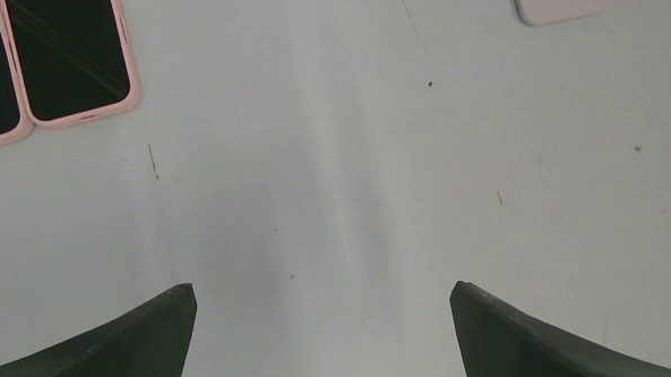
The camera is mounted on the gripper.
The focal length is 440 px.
Suppose the photo fades out column by column, beginning on the left. Is the phone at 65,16 gone before the middle of the picture?
1. no
2. yes
Answer: 2
Which half of the picture would contain the part of the pink case at 135,93, left or right, after a flip that keeps the top and bottom edges where they are?
1. right
2. left
Answer: 1
